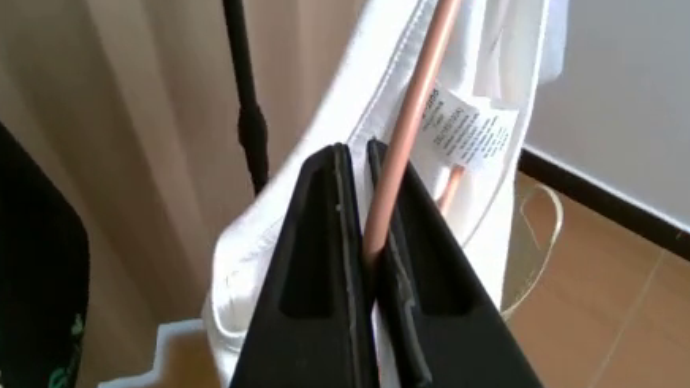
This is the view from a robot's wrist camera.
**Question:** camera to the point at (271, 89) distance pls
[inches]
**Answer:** 39.1 in

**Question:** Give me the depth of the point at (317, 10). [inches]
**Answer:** 37.9 in

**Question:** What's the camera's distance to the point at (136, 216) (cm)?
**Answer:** 93.0 cm

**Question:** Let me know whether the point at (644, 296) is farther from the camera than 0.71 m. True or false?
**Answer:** True

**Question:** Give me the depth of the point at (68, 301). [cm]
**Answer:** 53.8 cm

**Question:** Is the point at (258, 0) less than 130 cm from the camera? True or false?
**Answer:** True

